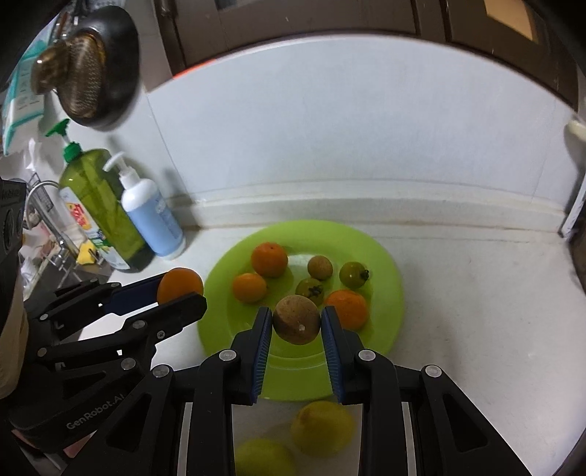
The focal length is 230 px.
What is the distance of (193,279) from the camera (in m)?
0.135

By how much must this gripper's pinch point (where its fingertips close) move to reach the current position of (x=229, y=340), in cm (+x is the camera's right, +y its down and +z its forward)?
(-6.9, 5.3, 8.1)

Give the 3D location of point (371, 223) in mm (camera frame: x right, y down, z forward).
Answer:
(107, -41, 309)

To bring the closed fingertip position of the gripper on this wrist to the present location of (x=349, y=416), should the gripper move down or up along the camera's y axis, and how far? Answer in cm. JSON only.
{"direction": "down", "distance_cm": 8.3}

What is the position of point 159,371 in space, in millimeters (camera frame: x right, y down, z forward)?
(-50, 44, 63)

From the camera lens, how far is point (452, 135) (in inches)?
7.90

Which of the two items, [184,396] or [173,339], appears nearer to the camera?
[184,396]

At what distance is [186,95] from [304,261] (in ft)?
0.884

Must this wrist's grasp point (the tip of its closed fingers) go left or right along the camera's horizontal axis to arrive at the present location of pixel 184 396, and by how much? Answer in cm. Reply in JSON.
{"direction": "left", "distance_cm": 4.0}

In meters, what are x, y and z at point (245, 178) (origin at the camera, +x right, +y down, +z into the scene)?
(-0.072, -0.105, 0.308)

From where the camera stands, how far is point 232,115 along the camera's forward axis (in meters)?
0.237

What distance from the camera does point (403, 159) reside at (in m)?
0.245

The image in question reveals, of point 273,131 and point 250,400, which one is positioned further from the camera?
point 273,131

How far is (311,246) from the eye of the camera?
0.932ft

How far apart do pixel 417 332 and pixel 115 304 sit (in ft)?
0.851

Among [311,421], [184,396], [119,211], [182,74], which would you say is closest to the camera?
[184,396]

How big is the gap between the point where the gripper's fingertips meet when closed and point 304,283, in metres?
0.093

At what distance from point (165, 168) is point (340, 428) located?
1.313 ft

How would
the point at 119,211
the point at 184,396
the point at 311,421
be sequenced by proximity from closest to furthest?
the point at 184,396 < the point at 311,421 < the point at 119,211

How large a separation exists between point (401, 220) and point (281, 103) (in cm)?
22.4

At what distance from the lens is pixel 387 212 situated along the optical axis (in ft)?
0.960

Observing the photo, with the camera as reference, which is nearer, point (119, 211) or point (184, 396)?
point (184, 396)

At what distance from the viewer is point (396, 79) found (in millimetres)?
173

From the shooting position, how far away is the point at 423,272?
239mm

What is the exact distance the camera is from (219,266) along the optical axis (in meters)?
0.274

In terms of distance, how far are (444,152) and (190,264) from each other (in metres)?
0.388

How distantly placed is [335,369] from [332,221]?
26.2 cm
